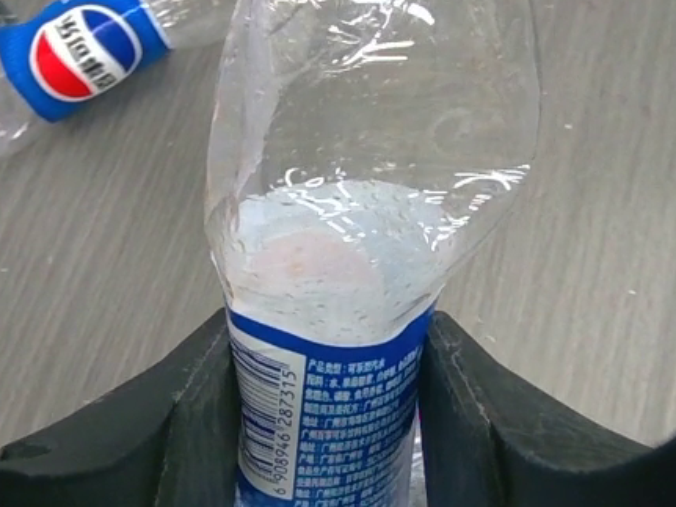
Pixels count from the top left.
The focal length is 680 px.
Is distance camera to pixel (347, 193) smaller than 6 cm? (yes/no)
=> No
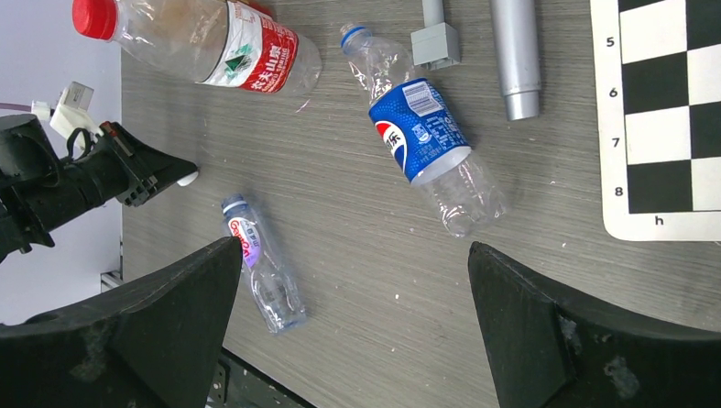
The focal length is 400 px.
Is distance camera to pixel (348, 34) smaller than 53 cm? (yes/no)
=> Yes
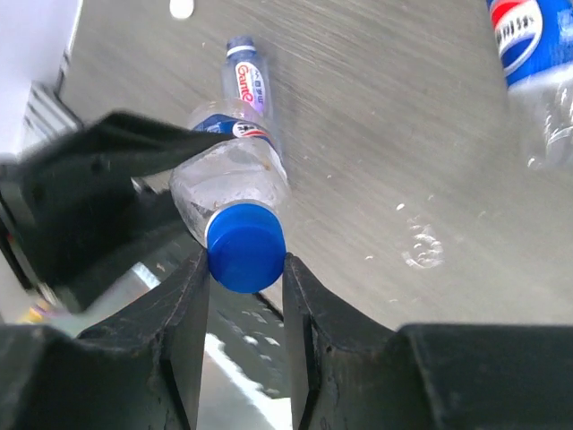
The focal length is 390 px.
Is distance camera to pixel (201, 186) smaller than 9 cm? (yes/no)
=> No
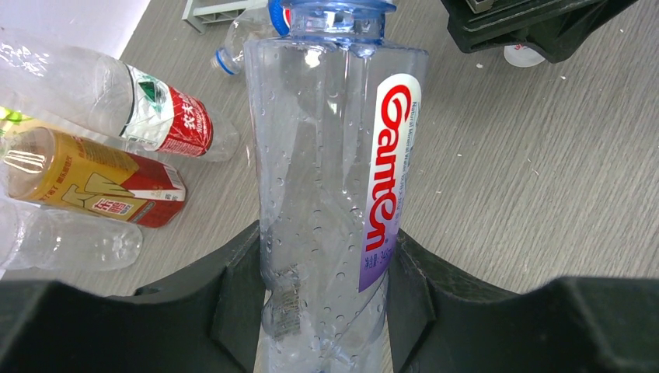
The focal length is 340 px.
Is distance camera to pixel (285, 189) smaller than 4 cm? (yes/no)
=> No
